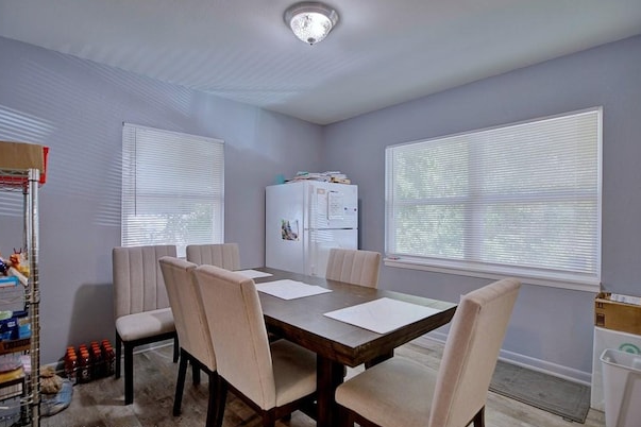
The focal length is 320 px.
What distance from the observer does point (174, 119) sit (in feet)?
10.1

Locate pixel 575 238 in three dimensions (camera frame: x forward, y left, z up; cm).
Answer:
(242, -193, -19)

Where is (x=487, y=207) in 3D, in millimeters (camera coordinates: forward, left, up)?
(2888, -1498, 52)

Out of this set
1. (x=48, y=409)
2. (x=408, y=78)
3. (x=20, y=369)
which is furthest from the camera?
(x=408, y=78)

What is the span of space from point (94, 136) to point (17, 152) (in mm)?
1550

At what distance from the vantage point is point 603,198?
2.28m

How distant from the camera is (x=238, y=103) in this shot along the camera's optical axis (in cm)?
354

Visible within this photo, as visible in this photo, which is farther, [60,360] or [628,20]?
[60,360]

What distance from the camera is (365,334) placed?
128 cm

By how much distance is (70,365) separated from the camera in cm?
232

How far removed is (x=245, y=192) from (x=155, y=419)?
7.31ft

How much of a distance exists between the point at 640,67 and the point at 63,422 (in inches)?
167

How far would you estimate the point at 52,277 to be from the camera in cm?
246

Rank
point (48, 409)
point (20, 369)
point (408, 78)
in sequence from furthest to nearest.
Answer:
1. point (408, 78)
2. point (48, 409)
3. point (20, 369)

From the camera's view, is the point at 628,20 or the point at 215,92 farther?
the point at 215,92

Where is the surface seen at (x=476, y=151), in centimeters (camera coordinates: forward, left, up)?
(294, -143, 57)

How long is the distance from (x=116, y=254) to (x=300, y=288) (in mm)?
1424

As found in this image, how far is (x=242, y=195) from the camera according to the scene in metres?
3.59

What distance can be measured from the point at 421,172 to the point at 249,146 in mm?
1888

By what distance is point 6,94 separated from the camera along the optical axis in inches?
90.6

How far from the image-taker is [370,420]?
1272mm

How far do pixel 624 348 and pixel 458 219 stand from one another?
4.83 feet
